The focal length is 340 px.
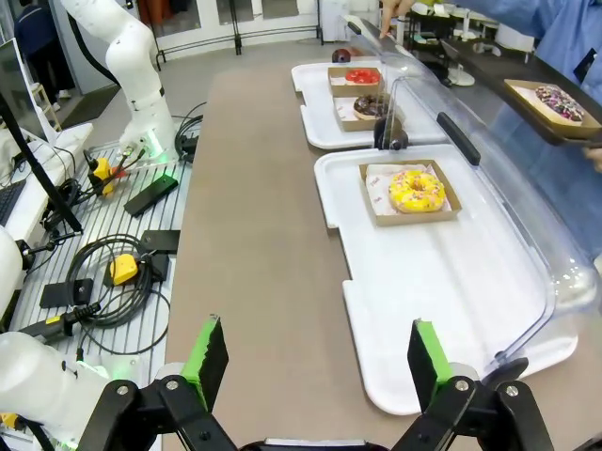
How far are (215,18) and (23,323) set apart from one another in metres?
4.214

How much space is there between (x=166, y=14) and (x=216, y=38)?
2.511 feet

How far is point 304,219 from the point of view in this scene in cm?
54.7

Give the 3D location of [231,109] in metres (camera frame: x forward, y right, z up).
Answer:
(0.831, -0.181, 0.320)

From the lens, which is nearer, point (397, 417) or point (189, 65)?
point (397, 417)

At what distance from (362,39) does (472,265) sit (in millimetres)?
503

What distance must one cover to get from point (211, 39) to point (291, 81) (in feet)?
12.136

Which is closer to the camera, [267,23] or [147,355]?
[147,355]

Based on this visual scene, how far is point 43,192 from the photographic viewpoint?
0.821 m

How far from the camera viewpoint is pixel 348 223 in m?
0.527

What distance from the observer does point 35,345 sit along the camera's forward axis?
0.319 m

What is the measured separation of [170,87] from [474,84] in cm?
312.2

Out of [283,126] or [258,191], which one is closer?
[258,191]

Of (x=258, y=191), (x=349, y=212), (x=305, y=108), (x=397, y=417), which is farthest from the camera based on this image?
(x=305, y=108)

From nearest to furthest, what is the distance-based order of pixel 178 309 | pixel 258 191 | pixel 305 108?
1. pixel 178 309
2. pixel 258 191
3. pixel 305 108

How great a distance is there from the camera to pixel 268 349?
402 mm

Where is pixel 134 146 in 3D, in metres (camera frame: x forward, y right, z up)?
(0.899, -0.494, 0.257)

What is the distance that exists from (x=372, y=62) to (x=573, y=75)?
24.66 inches

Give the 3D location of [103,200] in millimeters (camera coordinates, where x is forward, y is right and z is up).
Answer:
(859, -565, 94)

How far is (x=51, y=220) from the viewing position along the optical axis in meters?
0.791

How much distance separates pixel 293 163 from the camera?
65.1cm

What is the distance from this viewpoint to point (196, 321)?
43.2 centimetres

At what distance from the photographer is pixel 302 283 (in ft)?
1.528
